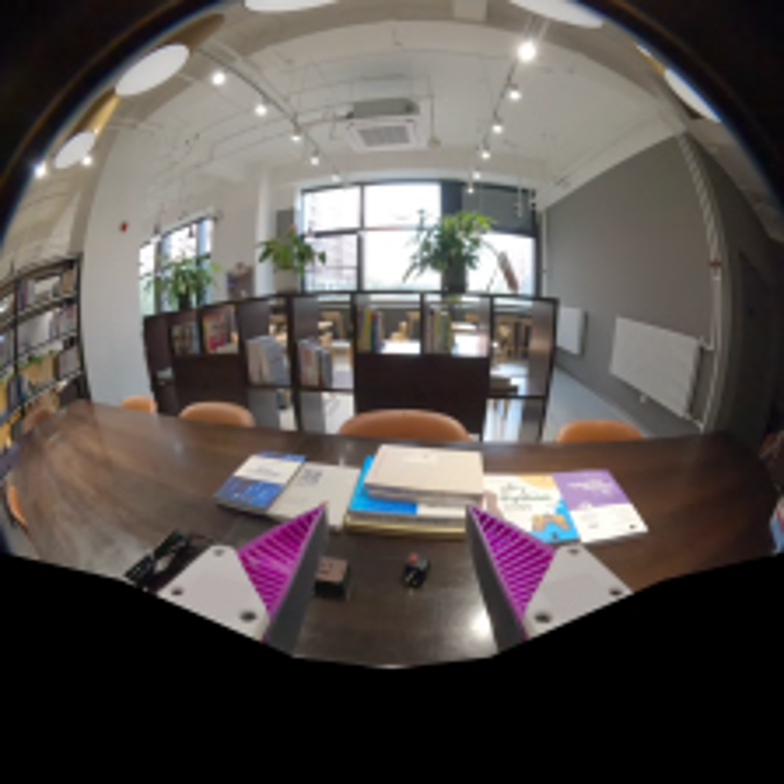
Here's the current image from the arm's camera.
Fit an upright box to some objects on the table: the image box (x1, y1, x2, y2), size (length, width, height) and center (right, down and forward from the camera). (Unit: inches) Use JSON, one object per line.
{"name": "small black red object", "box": [402, 553, 430, 588], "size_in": [1.8, 1.0, 1.5], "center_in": [1.6, 11.9, 17.6]}

